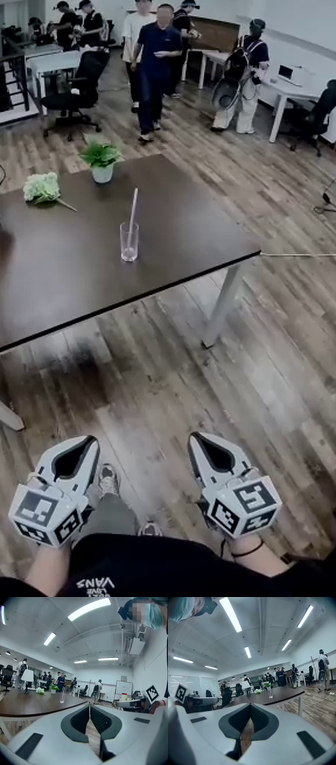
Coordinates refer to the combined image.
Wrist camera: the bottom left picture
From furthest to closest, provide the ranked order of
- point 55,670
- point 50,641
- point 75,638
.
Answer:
point 55,670
point 50,641
point 75,638

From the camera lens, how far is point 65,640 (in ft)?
8.616

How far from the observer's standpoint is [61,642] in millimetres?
2800

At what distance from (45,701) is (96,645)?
337.1 centimetres

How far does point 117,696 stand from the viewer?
10.526ft

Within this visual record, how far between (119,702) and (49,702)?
751 millimetres

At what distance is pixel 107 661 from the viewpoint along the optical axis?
349.6 centimetres

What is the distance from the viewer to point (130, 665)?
2.753m

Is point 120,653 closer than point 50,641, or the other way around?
point 120,653

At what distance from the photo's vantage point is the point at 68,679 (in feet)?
19.784

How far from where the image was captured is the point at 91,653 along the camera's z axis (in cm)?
346.3

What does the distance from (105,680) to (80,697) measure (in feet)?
8.167

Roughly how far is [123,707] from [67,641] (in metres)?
3.721

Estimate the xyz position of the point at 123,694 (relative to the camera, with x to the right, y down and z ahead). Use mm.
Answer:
(1322, 478, 1341)

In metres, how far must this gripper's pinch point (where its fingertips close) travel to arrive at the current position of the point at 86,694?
4.665

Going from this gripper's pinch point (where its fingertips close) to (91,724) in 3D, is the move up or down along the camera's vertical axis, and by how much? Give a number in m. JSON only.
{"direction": "down", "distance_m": 1.147}

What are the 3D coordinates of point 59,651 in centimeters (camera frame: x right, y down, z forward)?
(-213.2, -253.1, 369.6)

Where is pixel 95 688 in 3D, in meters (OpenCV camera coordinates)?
(0.660, 0.423, 2.743)

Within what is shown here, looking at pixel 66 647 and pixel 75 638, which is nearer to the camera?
pixel 75 638

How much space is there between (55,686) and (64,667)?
13.903 feet

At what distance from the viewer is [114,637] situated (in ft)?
5.509

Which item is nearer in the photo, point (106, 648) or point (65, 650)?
point (106, 648)

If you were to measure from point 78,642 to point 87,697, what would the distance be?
4281 millimetres

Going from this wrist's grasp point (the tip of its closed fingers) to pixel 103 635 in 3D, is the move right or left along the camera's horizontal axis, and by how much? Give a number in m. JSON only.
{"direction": "right", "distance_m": 0.908}

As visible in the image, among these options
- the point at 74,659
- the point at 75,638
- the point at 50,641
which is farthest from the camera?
the point at 74,659

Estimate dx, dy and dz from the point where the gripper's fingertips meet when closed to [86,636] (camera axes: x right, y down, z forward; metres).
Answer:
(0.064, -2.340, 1.927)

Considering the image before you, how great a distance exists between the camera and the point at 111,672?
11.954 feet
